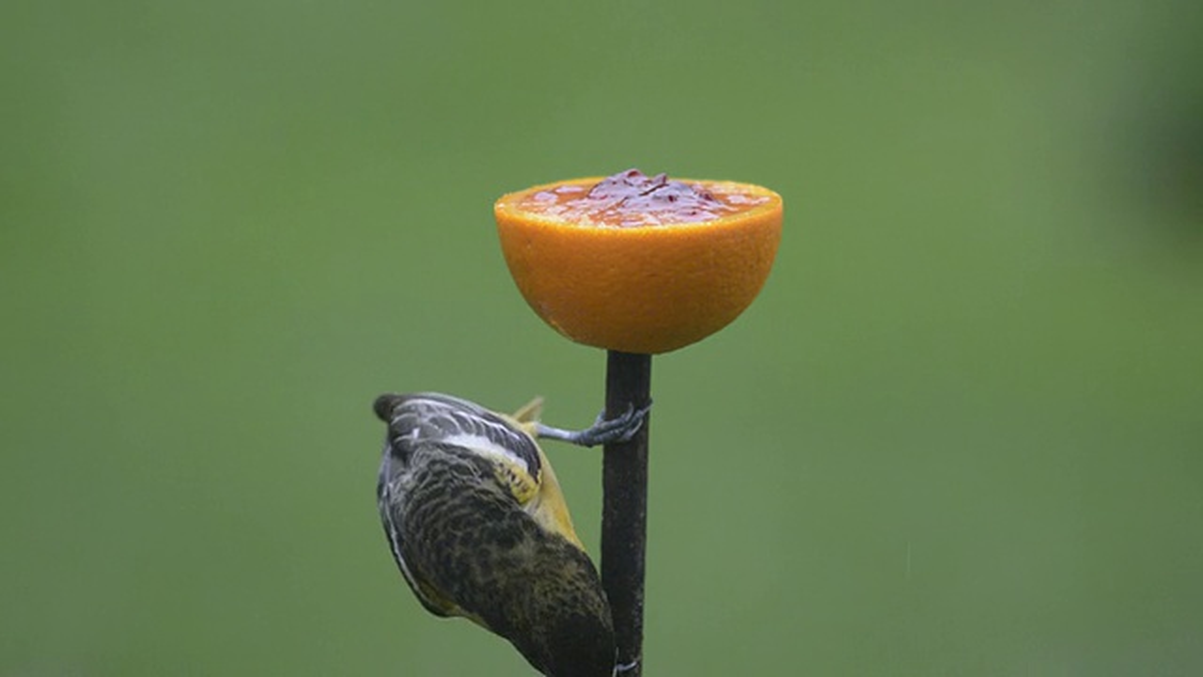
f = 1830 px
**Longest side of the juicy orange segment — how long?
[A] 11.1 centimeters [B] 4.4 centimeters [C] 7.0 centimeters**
[C] 7.0 centimeters

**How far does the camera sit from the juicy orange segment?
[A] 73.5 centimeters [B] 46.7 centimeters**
[B] 46.7 centimeters

